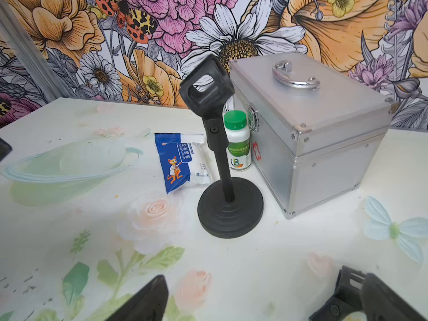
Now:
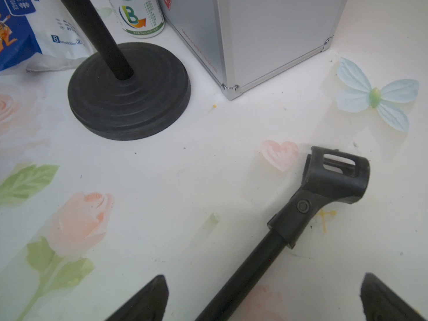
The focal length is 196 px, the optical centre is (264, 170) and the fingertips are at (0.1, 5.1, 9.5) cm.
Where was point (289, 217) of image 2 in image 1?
[324, 317]
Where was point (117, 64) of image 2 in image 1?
[228, 193]
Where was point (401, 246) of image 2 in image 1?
out of view
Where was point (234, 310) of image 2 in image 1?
out of view
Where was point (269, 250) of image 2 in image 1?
out of view
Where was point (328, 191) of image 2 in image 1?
[354, 303]
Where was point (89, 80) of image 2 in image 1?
[211, 200]
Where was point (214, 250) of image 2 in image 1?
out of view
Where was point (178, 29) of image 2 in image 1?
[260, 170]
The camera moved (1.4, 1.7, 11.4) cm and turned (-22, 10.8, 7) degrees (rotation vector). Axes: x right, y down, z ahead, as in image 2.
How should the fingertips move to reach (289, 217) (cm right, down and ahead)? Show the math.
Match in image 1: (324, 317)
Lens distortion: small
With the camera's turn undone = (324, 317) rotated by (22, -10.8, -7) degrees = (288, 215)
Shift in y = 215 − 217 = -2 px, too small to triangulate
Depth by eye ≈ 13.9 cm
Right of the camera ≈ 1.8 cm
Down from the camera ≈ 3.1 cm
Offset = (right, down, depth) − fingertips = (1.8, 3.1, 13.9) − (0.1, 5.1, 9.5) = (1.7, -2.0, 4.4) cm
Would the fingertips close on that exact spot? no
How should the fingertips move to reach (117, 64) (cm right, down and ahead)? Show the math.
Match in image 1: (228, 193)
Lens distortion: small
With the camera's turn undone = (228, 193) rotated by (22, -10.8, -7) degrees = (185, 123)
Shift in x = 185 − 117 = 68 px
Pixels from centre = 185 − 264 = -79 px
Depth = (focal length × move right − pixels from centre × move ahead) / shift = (196 × 1.4 − (-79) × 11.4) / 68 = (274.4 − (-900.6)) / 68 = 1175 / 68 = 17.3 cm
Right of the camera ≈ -13.0 cm
Down from the camera ≈ -8.7 cm
Offset = (right, down, depth) − fingertips = (-13.0, -8.7, 17.3) − (0.1, 5.1, 9.5) = (-13.1, -13.8, 7.8) cm
Would the fingertips close on that exact spot? no
